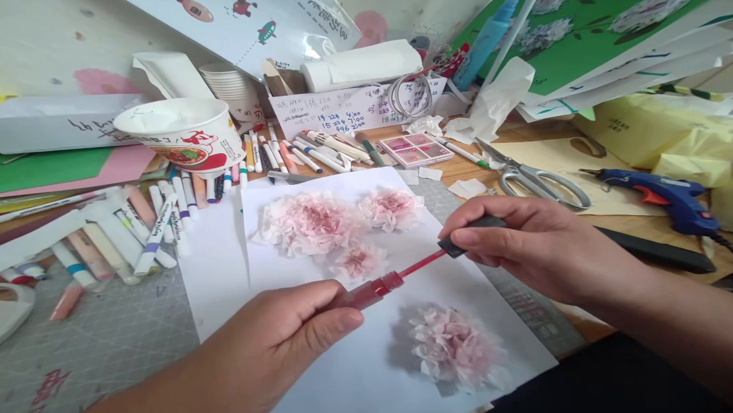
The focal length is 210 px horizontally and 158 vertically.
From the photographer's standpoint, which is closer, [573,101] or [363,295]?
[363,295]

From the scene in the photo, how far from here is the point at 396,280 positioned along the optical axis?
0.14 m

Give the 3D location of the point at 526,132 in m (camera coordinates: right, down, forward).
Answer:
(0.331, -0.205, 0.424)

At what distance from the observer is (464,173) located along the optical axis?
1.056 feet

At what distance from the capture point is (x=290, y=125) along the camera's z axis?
0.35 m

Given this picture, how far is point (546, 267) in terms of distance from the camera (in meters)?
0.11

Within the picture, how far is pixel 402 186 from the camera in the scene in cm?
29.0

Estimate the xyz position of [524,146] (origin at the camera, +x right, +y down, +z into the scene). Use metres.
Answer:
(0.283, -0.144, 0.369)

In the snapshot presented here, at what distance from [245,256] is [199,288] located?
4.9 cm

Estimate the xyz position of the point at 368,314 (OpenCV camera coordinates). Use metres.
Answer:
(0.001, 0.122, 0.192)

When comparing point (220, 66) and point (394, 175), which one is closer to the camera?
point (394, 175)

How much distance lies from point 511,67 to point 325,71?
0.956ft

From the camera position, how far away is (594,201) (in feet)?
0.94

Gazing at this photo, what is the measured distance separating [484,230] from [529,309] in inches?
5.68

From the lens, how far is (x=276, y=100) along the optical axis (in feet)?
1.01

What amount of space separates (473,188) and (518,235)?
201 millimetres

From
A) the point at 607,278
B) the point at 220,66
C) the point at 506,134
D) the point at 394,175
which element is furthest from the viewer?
the point at 506,134

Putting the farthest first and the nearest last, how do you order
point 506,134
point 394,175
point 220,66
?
point 506,134
point 220,66
point 394,175

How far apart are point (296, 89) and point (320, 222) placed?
0.30m

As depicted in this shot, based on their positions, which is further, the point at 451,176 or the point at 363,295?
the point at 451,176

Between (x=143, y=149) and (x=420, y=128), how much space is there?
1.462 feet

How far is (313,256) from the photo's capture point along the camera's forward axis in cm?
22.4

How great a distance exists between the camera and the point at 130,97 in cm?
30.5
